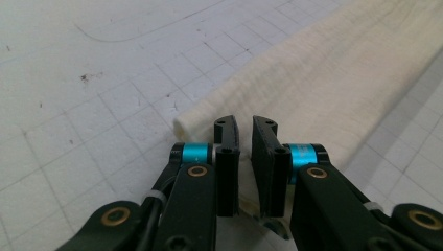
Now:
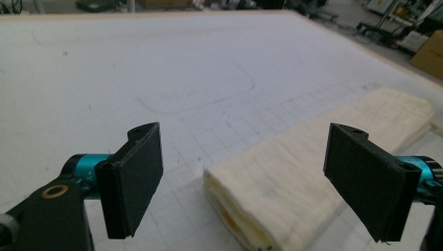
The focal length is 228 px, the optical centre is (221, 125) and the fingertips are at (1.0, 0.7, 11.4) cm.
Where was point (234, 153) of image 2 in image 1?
[216, 81]
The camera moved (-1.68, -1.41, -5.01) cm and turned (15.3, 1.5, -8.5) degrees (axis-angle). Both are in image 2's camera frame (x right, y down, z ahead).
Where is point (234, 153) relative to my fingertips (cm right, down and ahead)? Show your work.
Match in image 1: (216, 81)
Lens distortion: small
Without the rotation = (216, 81) rotated by (-15.3, -1.5, 8.5) degrees = (212, 142)
Disparity in x = 212 - 234 = -22 px
Pixels from centre = 212 - 221 = -9 px
Depth = (focal length · move right - pixels from centre · move ahead) / disparity = (228 · (-1.68) - (-9) · (-5.01)) / (-22) = (-383.04 - 45.09) / (-22) = -428.13 / (-22) = 19.5 cm
Right of the camera = (x - centre x) · depth / focal length = (234 - 221) · 19.5 / 228 = 1.1 cm
Down from the camera = (y - centre y) · depth / focal length = (153 - 125) · 19.5 / 228 = 2.4 cm
From the fingertips = (right, down, depth) - fingertips = (1.1, 2.4, 19.5) - (1.0, 0.7, 11.4) = (0.1, 1.7, 8.1) cm
Between the fingers? no
